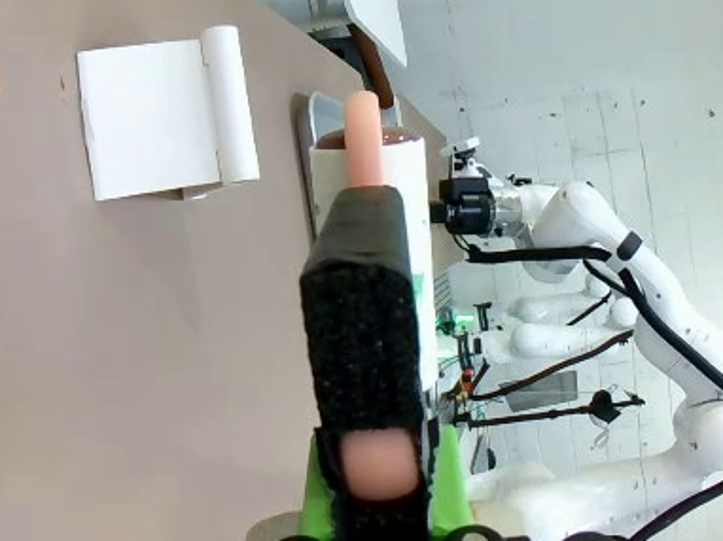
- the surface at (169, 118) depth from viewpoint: 0.443 metres
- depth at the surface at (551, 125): 4.266 metres
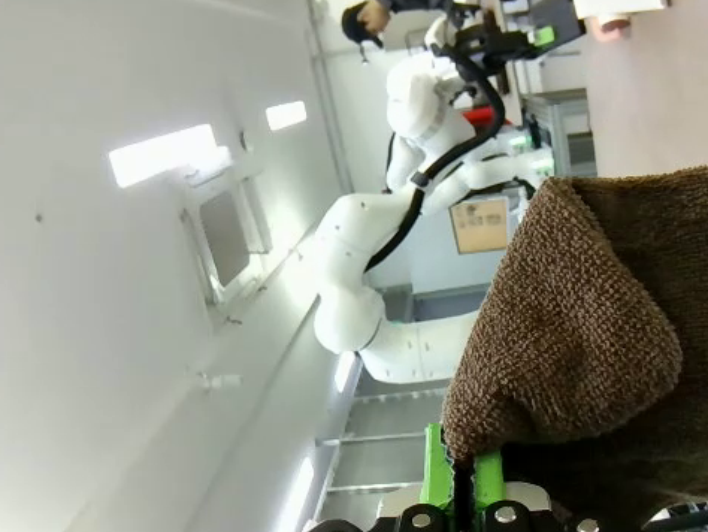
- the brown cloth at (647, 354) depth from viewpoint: 0.110 metres
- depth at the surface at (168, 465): 2.280 metres
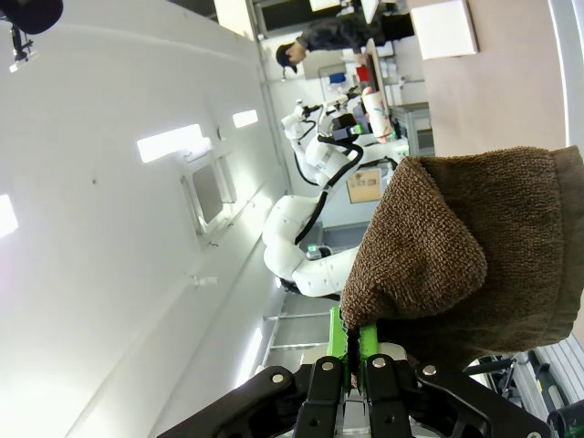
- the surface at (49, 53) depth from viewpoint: 1.414 metres
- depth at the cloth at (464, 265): 0.104 metres
